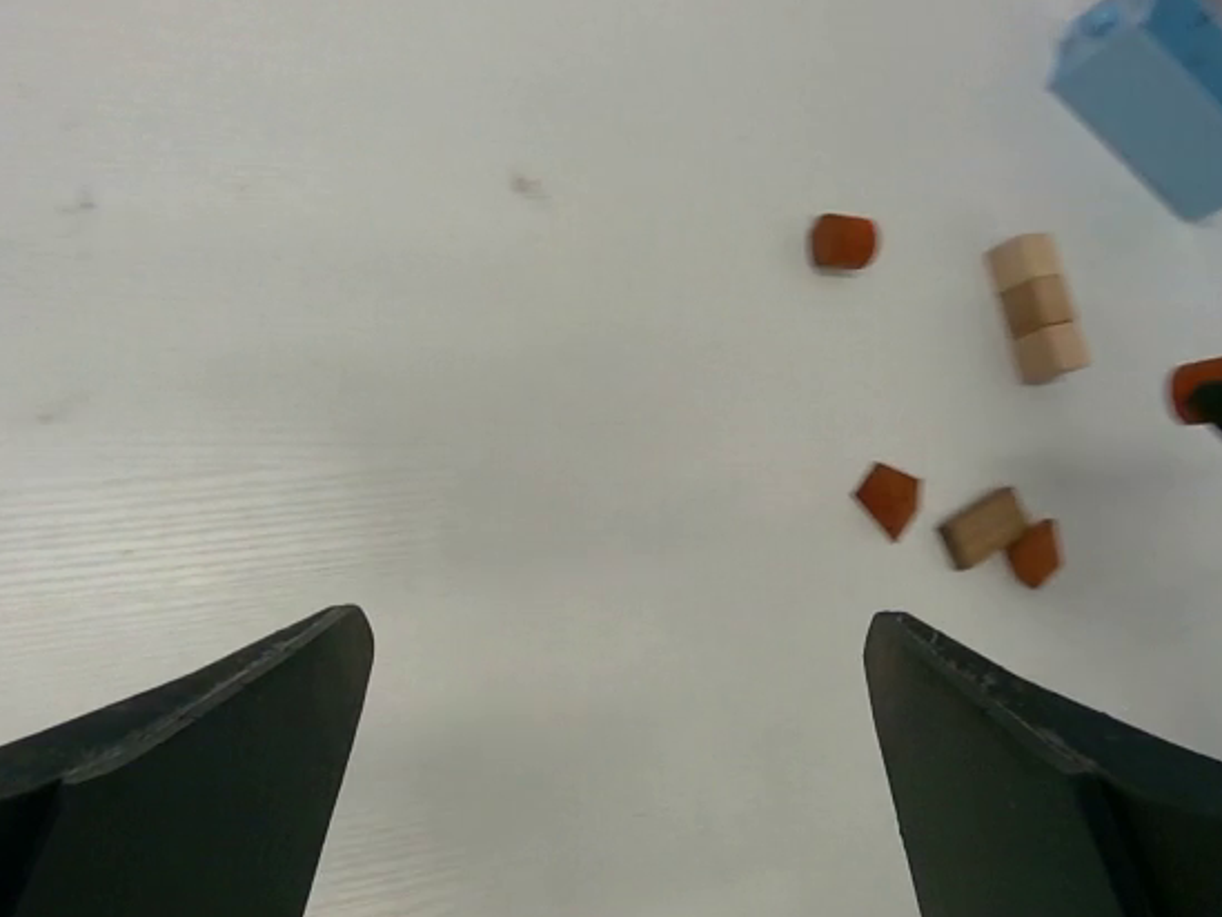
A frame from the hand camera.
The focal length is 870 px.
Splitting the image down the middle and listing items per half, on which half's list, right or left, does the red-brown wedge block @ (889, 499) appear? Right.
Turning the image 90 degrees clockwise, in which half would the little orange block @ (1033, 555) land, bottom or top? Bottom.
